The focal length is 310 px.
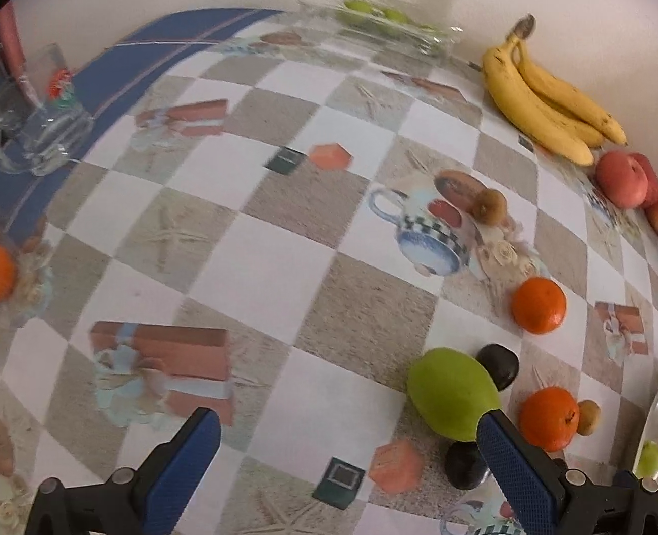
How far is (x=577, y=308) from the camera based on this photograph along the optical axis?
0.604 ft

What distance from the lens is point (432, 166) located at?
0.722 feet

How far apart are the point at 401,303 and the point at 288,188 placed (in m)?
0.102

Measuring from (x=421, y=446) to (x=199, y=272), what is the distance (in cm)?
15.6

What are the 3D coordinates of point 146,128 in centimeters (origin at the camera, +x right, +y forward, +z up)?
(-15.8, 21.8, 12.8)

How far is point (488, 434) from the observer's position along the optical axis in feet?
0.279

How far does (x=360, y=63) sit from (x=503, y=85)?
152mm

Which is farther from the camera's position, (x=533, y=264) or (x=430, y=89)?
(x=430, y=89)

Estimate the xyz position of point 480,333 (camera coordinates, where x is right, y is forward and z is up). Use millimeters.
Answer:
(92, 168, -38)

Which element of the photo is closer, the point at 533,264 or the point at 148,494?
the point at 148,494

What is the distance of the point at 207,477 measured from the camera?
0.120m

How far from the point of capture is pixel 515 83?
24.9 cm

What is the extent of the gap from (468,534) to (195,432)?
0.159 m

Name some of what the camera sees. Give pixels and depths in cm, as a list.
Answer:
- orange (549, 418): 12.1 cm
- plum (464, 463): 11.8 cm
- green fruit (453, 392): 12.0 cm

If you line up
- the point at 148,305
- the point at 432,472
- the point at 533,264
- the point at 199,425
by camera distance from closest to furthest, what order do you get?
the point at 199,425 < the point at 432,472 < the point at 148,305 < the point at 533,264

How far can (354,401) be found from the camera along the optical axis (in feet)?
0.476

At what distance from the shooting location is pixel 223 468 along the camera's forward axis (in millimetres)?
123

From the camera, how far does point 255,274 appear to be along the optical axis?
170mm
